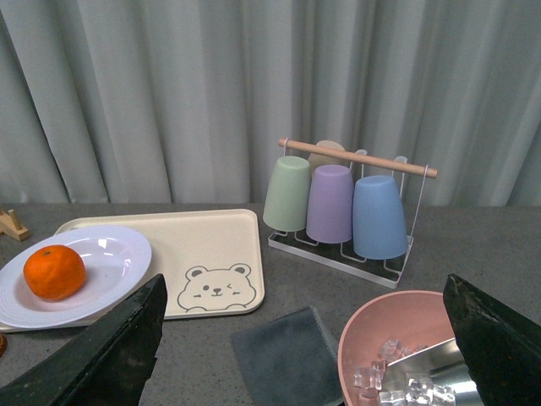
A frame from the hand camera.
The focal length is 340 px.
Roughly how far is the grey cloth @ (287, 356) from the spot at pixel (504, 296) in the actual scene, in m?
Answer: They're about 0.347 m apart.
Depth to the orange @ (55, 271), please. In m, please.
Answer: It's 0.470 m away.
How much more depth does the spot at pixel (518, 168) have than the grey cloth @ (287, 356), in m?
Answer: Just about 0.287 m.
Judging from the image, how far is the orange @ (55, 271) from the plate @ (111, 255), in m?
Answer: Best guess: 0.121 m.
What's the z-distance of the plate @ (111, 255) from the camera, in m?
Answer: Looks like 0.588 m.
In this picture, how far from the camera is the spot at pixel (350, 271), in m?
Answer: The camera is 0.543 m from the spot at pixel (350, 271).
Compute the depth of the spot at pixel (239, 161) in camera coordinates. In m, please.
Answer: It's about 0.706 m away.
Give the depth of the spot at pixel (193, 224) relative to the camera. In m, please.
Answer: It's roughly 0.676 m from the lens.
